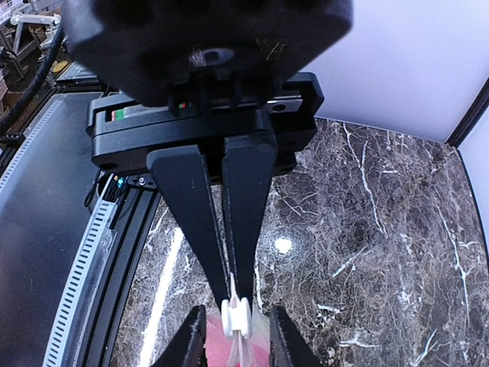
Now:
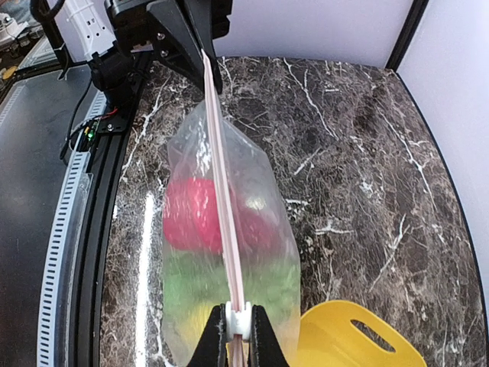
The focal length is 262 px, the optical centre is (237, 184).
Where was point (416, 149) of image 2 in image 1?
[465, 252]
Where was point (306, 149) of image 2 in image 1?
[350, 247]
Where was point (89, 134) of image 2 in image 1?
[119, 182]
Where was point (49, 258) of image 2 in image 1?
[61, 309]
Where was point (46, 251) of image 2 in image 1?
[58, 302]
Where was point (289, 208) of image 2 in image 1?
[318, 314]
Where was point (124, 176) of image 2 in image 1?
[149, 243]
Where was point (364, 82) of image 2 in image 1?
[425, 163]
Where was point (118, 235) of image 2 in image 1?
[134, 308]
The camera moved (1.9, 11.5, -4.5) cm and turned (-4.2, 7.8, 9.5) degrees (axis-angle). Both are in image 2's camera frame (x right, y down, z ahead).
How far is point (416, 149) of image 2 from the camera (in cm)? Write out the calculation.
Match in image 1: (465, 252)
Lens distortion: too large to triangulate
Depth by eye ≈ 50.0 cm
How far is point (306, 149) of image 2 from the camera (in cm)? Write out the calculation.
Match in image 1: (350, 247)
Lens distortion: too large to triangulate
Depth by eye ≈ 48.9 cm
